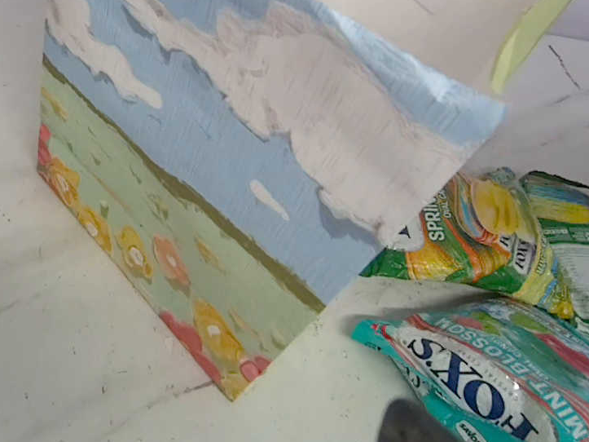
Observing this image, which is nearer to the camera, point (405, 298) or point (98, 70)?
point (98, 70)

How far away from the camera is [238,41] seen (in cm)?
21.5

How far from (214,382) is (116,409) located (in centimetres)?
6.8

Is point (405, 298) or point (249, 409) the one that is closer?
point (249, 409)

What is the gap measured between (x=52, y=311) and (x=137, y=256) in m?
0.068

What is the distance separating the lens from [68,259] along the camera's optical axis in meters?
0.377

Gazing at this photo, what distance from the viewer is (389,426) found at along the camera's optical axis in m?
0.109

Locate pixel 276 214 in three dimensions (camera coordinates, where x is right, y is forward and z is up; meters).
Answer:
(-0.010, 0.262, 0.003)

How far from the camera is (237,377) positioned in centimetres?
35.8

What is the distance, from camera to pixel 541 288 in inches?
19.43

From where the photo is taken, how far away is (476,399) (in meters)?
0.410

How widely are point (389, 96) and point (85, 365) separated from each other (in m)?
0.256

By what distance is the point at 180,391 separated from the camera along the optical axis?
36.9 cm

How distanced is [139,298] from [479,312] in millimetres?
237

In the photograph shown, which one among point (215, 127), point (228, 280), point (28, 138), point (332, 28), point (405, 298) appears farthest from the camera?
point (405, 298)

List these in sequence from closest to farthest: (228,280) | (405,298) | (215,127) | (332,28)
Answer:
1. (332,28)
2. (215,127)
3. (228,280)
4. (405,298)

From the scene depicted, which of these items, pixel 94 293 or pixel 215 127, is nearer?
pixel 215 127

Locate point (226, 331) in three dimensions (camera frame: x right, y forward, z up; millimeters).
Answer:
(-43, 342, -60)

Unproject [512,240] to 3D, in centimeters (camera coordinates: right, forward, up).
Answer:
(15.0, 49.4, -0.8)

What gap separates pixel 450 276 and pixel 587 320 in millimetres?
103

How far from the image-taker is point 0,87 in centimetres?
42.5

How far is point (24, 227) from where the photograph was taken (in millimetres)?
373

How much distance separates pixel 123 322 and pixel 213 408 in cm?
7.5
